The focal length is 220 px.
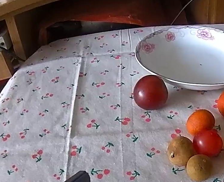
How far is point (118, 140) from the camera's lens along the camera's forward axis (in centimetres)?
23.9

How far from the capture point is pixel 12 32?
1.352 ft

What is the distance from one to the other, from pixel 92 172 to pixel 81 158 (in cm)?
2.2

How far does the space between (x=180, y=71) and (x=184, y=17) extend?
0.926 ft

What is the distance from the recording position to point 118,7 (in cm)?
47.0

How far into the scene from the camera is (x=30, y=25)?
45.1 centimetres

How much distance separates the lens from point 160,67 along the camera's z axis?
0.33 m

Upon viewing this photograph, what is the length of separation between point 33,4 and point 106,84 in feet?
0.71

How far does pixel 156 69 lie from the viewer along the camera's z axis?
1.060 ft

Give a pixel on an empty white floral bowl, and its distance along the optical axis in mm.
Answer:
(216,87), 251 mm

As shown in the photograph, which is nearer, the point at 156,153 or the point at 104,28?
the point at 156,153

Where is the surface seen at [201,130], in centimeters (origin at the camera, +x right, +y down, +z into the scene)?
(9.1, 3.9, 21.2)

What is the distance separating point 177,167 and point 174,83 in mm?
105

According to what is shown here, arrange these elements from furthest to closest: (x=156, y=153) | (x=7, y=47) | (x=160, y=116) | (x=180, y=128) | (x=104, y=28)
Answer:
1. (x=104, y=28)
2. (x=7, y=47)
3. (x=160, y=116)
4. (x=180, y=128)
5. (x=156, y=153)

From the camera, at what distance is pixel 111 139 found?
0.790 feet

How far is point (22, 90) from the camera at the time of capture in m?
0.35

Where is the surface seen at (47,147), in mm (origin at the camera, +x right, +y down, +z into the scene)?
(-76, 63, 247)

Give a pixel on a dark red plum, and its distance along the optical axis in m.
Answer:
(151,91), 0.253 m

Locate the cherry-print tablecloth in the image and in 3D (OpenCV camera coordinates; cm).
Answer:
(51, 124), at (-7.9, 4.0, 27.8)

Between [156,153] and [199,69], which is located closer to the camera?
[156,153]
